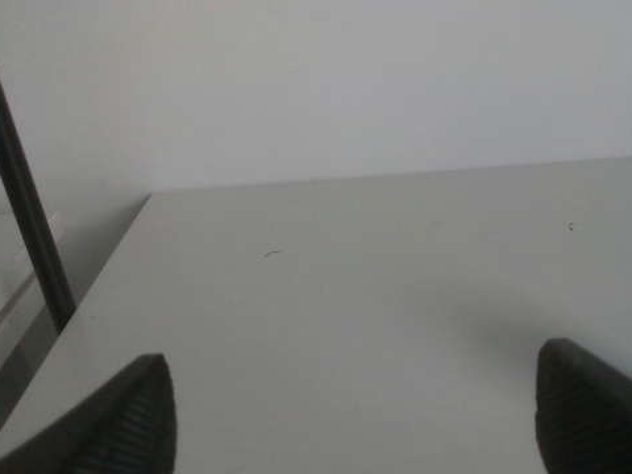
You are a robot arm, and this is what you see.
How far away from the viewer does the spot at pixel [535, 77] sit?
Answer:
0.592 m or so.
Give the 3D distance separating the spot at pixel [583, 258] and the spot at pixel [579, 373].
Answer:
I'd say 0.412 m.
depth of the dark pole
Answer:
0.429 m, roughly.
